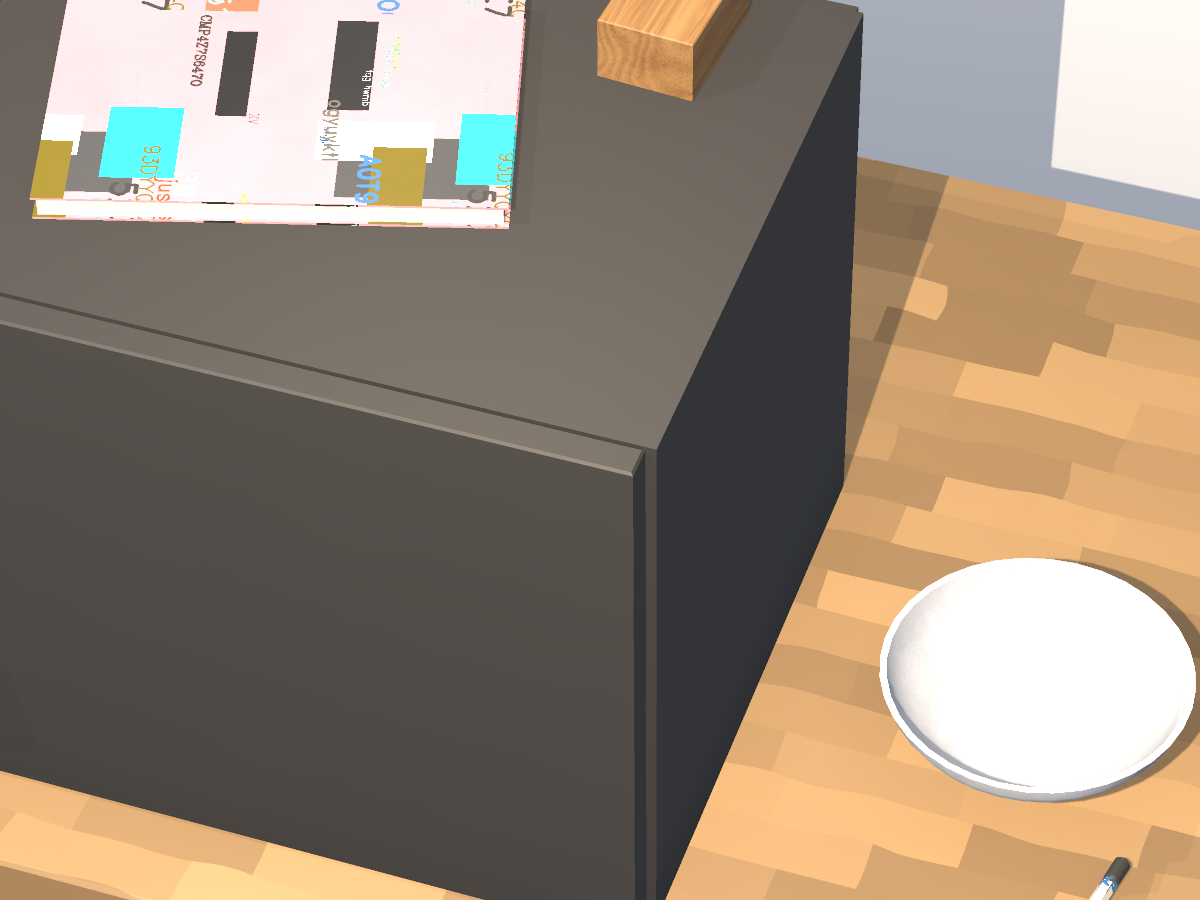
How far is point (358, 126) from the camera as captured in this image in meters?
1.790

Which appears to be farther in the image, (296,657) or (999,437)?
(999,437)

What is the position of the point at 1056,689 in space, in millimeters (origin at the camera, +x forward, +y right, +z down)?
(1955, 195, 102)

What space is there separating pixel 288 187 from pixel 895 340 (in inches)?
17.13

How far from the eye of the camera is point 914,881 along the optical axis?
1.887m

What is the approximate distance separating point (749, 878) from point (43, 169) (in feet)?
1.361

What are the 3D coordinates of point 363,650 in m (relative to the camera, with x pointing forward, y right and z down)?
(1.793, -0.093, 0.079)

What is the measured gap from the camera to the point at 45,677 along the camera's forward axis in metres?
1.874

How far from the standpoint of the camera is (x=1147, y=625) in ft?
6.404

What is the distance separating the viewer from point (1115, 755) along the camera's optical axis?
6.319ft

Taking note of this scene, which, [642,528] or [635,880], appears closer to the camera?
[642,528]

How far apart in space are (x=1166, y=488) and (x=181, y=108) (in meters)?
0.508

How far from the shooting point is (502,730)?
70.78 inches

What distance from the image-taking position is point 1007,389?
6.857 feet

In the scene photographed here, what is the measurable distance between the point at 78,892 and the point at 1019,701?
0.406 meters

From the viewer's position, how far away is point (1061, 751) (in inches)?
76.02

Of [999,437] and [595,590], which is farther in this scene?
[999,437]
